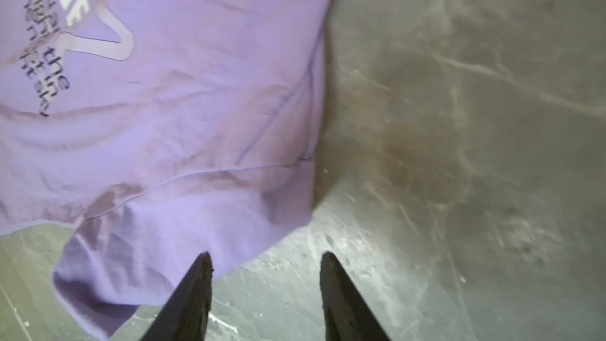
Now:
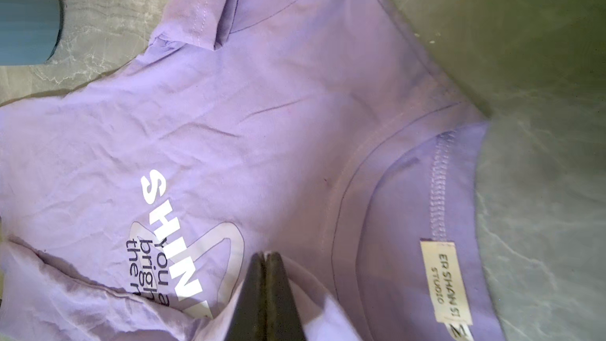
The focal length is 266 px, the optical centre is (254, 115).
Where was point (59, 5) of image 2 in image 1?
out of view
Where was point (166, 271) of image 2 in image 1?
[56, 1]
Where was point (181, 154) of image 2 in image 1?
out of view
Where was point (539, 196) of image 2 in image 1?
out of view
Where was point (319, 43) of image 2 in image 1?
out of view
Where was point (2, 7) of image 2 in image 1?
out of view
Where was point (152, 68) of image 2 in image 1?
out of view
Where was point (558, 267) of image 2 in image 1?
out of view
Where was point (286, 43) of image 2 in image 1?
out of view
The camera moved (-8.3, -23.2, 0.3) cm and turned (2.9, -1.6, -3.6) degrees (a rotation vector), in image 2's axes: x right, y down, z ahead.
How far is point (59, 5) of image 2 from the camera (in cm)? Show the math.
In image 1: out of view, so can't triangulate
Depth by eye ≈ 35.1 cm
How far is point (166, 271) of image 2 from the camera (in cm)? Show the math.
In image 1: (56, 1)
Lens distortion: small, but non-square pixels can throw off triangulation
Depth by eye ≈ 25.1 cm
